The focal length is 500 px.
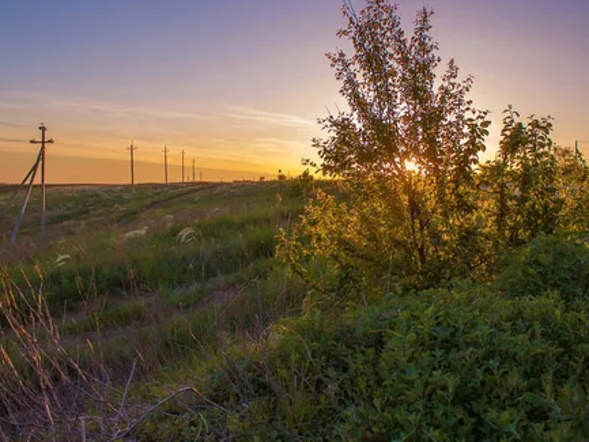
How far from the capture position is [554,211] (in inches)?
227

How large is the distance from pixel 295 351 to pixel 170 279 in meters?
7.72

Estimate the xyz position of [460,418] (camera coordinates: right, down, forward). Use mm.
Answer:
(903, 1077, 2829)

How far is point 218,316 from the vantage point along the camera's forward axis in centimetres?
699

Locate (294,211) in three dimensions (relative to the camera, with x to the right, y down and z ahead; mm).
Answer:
(-14, -330, 17076)

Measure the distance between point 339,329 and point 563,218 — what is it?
3471 millimetres

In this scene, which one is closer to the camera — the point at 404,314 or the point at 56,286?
the point at 404,314

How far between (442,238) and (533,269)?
47.8 inches

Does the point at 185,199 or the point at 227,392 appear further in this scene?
the point at 185,199

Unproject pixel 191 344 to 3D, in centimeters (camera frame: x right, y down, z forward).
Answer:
(-138, 165, 664)

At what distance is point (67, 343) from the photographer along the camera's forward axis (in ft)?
25.3

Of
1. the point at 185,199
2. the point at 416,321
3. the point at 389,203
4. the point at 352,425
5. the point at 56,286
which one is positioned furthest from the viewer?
the point at 185,199

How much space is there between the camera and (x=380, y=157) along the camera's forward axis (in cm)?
571

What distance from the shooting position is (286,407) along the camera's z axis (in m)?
3.18

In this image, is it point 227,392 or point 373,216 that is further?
point 373,216

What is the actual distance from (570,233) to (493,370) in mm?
2777

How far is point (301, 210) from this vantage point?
57.8 feet

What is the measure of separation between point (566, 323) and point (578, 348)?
24 cm

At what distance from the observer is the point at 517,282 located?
447 cm

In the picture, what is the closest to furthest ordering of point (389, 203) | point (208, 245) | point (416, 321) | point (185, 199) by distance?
point (416, 321), point (389, 203), point (208, 245), point (185, 199)

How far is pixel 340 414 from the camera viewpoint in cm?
309

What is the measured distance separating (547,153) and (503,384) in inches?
146

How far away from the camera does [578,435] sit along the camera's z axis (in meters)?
2.42
